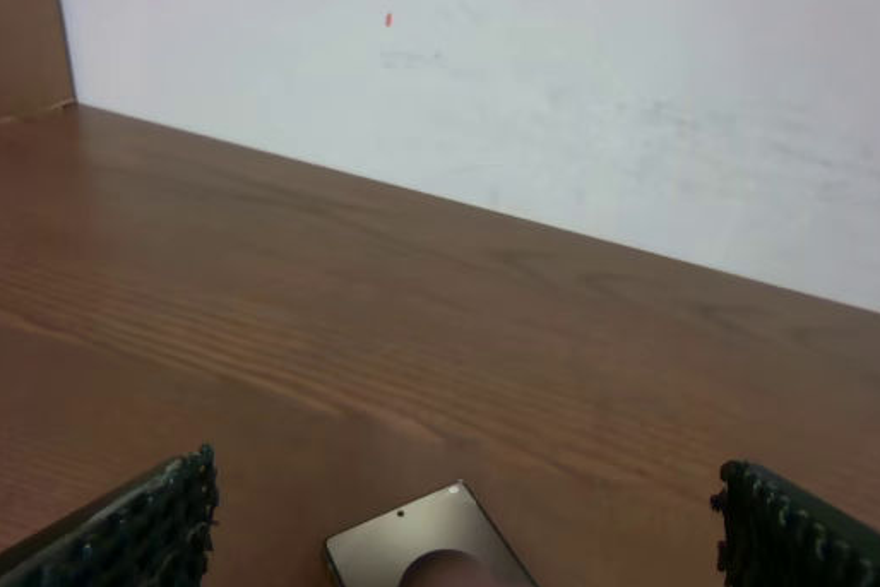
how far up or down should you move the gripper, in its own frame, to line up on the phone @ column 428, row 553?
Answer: It's 14.4cm down in the gripper's frame.
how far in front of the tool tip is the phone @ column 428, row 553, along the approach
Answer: 10.4cm or so.
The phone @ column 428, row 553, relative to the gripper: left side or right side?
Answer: I'd say left.
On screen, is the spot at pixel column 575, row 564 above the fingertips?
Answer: No.
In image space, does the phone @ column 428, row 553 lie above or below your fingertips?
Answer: The phone @ column 428, row 553 appears below the fingertips in the photo.
